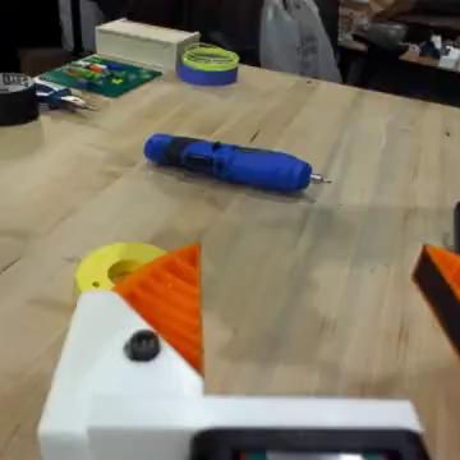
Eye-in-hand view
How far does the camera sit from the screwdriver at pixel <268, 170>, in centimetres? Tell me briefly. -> The camera is separated from the screwdriver at pixel <268, 170> by 54.1 centimetres.
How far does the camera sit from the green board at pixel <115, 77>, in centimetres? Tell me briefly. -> The camera is separated from the green board at pixel <115, 77> by 85.7 centimetres.
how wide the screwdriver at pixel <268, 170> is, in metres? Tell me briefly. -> Side to side, the width of the screwdriver at pixel <268, 170> is about 0.043 metres.
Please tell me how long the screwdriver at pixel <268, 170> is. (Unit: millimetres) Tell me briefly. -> At its longest, the screwdriver at pixel <268, 170> measures roughly 234 millimetres.
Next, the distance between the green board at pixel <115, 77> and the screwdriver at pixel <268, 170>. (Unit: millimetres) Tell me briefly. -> From the green board at pixel <115, 77> to the screwdriver at pixel <268, 170> it is 450 millimetres.
